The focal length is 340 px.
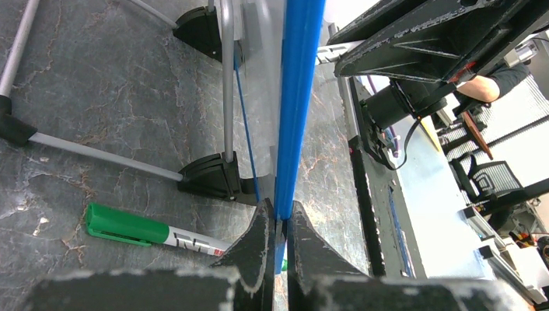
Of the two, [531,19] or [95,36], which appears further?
[95,36]

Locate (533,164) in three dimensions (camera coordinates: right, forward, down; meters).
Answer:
(3.113, 3.880, 0.107)

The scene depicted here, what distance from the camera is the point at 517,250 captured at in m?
0.91

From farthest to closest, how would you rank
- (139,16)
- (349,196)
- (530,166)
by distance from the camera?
1. (530,166)
2. (349,196)
3. (139,16)

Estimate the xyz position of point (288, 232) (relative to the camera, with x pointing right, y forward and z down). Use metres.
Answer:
(0.004, 0.101, 0.023)

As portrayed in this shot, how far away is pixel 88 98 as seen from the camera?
203mm

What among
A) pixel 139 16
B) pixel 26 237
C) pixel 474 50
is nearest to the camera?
pixel 26 237

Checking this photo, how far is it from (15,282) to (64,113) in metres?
0.09

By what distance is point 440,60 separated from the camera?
0.22 m

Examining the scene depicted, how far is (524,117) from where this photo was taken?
3.99m

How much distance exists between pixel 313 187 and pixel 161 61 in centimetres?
18.6

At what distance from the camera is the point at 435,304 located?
0.100ft

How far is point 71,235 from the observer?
159mm

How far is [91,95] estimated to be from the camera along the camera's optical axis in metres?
0.20

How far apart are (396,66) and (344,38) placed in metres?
0.04

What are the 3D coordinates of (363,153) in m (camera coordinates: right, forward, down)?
(0.133, 0.496, -0.003)

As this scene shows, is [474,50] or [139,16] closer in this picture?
[474,50]

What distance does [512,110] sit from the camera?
406.0 cm

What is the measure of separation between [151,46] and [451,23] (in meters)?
0.21

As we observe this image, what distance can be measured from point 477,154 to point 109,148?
4111 mm

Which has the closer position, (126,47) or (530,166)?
(126,47)

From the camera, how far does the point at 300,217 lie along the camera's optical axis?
0.378ft

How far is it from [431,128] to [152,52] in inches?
40.39
